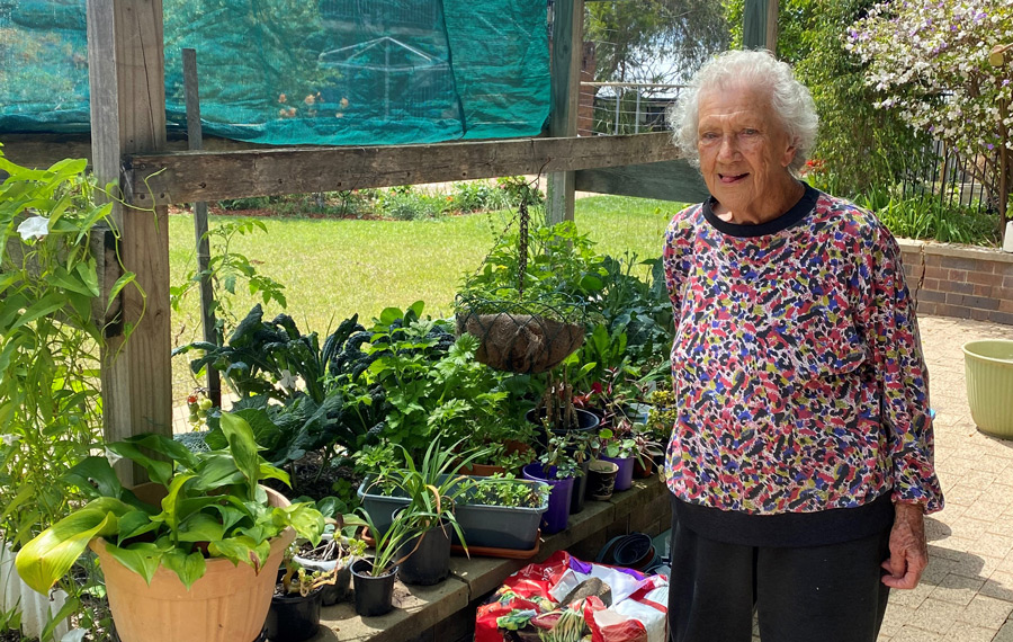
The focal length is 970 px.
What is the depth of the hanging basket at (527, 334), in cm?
295.5
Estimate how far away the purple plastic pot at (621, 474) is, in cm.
348.7
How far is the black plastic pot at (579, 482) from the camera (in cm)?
326.3
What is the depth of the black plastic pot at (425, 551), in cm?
269.7
